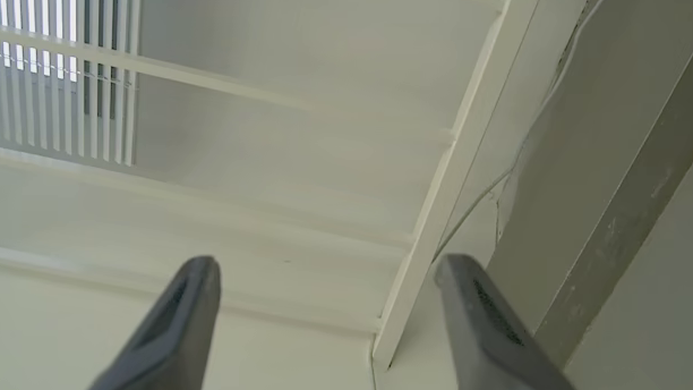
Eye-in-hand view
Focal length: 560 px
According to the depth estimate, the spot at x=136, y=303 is 97.7cm from the camera.
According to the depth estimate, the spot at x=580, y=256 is 77.5cm from the camera.
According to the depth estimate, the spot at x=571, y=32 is 94.8cm from the camera.
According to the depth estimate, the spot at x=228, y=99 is 104.0cm from the camera.
